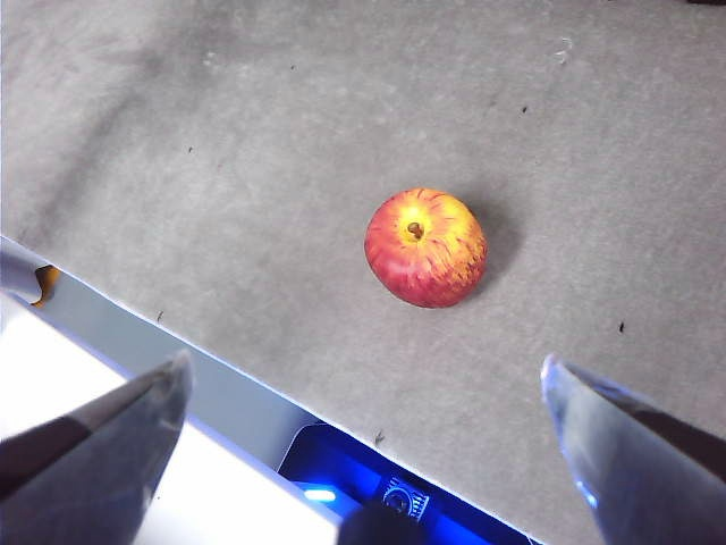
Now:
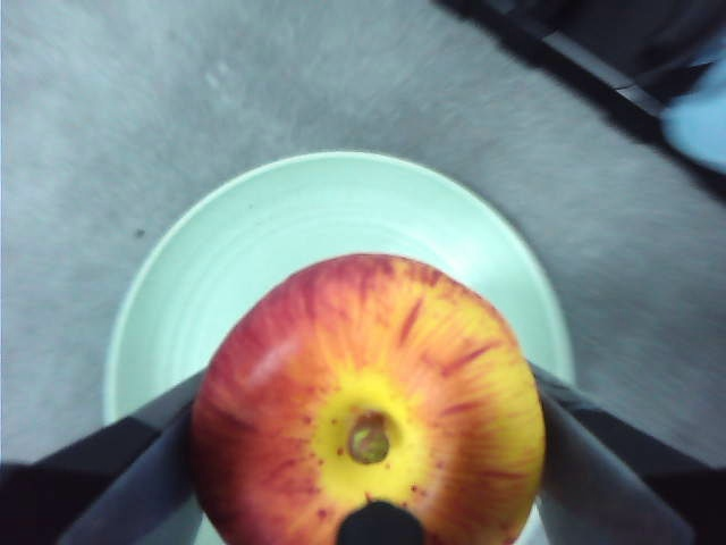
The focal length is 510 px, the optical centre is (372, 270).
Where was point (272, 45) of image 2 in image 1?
[232, 32]
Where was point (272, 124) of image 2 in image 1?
[242, 66]
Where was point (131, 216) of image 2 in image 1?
[183, 142]
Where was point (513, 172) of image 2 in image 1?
[370, 26]
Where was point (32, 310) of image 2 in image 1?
[146, 207]
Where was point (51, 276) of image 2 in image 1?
[152, 187]
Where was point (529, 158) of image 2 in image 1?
[377, 16]
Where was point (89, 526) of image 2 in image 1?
on the gripper
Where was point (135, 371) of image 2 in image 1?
[204, 208]
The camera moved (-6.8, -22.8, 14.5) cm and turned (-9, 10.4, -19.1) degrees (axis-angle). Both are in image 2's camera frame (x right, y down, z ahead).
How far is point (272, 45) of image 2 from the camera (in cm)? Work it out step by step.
Same point in image 1: (232, 32)
Lens distortion: small
With the camera's turn undone = (232, 32) rotated by (9, -10.4, 19.1) degrees = (225, -148)
Parallax in y = -148 - 45 = -193 px
Pixels from centre = -148 - 270 = -418 px
Depth = (focal length * move down - pixels from centre * move ahead) / parallax = (510 * (-22.8) - (-418) * 14.5) / (-193) = (-11628 - (-6061)) / (-193) = -5567 / (-193) = 28.8 cm
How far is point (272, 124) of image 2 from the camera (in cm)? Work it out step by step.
Same point in image 1: (242, 66)
Lens distortion: small
With the camera's turn undone = (242, 66) rotated by (9, -10.4, 19.1) degrees = (224, -102)
Parallax in y = -102 - 124 = -226 px
Pixels from centre = -102 - 270 = -372 px
Depth = (focal length * move down - pixels from centre * move ahead) / parallax = (510 * (-22.8) - (-372) * 14.5) / (-226) = (-11628 - (-5394)) / (-226) = -6234 / (-226) = 27.6 cm
